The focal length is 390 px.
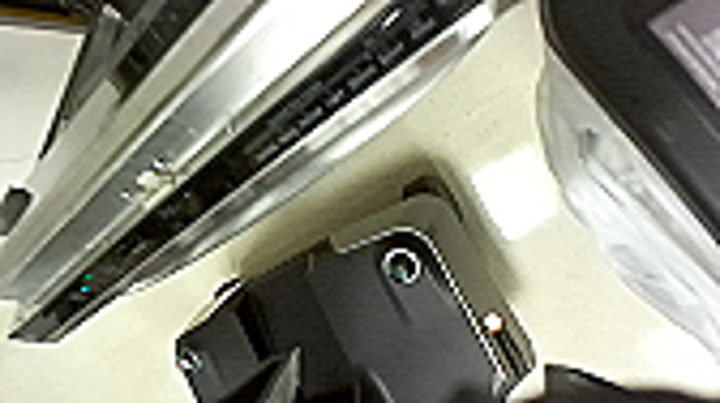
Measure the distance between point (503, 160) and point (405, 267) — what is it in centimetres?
33.2

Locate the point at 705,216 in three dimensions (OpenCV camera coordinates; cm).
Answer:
(17.7, 0.8, 19.7)

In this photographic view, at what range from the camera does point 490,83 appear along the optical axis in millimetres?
740

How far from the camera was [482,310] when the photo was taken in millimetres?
582

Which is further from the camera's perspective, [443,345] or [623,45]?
[443,345]

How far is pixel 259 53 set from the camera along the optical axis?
0.685 feet

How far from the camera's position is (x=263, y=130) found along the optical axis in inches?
9.79

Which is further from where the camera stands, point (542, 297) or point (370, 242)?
point (542, 297)

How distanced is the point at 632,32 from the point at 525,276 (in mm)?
680

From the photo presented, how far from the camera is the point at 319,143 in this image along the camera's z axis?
27.1cm

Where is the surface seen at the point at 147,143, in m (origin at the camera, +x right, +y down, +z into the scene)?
(-0.136, -0.037, 0.249)

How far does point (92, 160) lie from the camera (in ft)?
0.879

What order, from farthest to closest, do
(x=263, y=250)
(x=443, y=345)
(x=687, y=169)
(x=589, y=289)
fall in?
(x=263, y=250) > (x=589, y=289) > (x=443, y=345) > (x=687, y=169)

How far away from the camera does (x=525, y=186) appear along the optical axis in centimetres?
75.3

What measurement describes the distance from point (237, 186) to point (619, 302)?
0.779m

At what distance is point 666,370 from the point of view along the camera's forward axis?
752 millimetres

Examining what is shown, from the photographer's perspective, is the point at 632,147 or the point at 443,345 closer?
the point at 632,147

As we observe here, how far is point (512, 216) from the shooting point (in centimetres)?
77.6

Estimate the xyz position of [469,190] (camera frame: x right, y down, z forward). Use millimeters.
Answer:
(226, -22, 794)

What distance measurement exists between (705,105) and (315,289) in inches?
22.54

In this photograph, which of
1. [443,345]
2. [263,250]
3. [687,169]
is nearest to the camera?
[687,169]

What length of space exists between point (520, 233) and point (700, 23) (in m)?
0.642

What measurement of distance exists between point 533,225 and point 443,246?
0.288 m
